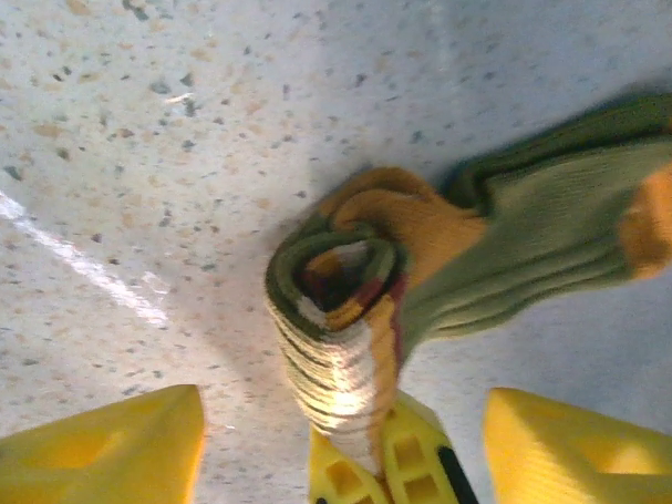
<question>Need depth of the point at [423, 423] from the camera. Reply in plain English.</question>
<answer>Somewhere near 15.2 cm.</answer>
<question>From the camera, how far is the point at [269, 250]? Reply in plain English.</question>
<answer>It's roughly 13.4 cm from the lens.</answer>
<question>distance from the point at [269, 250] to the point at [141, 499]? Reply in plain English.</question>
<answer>7.8 cm or so.</answer>
